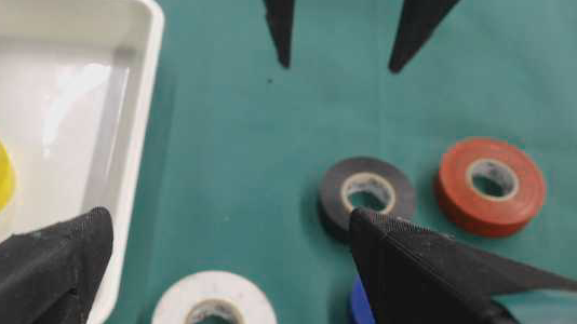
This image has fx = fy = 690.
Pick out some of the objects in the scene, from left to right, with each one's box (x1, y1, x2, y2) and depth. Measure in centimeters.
- black tape roll: [319, 157, 415, 242]; 48.1 cm
- red tape roll: [435, 137, 546, 238]; 47.9 cm

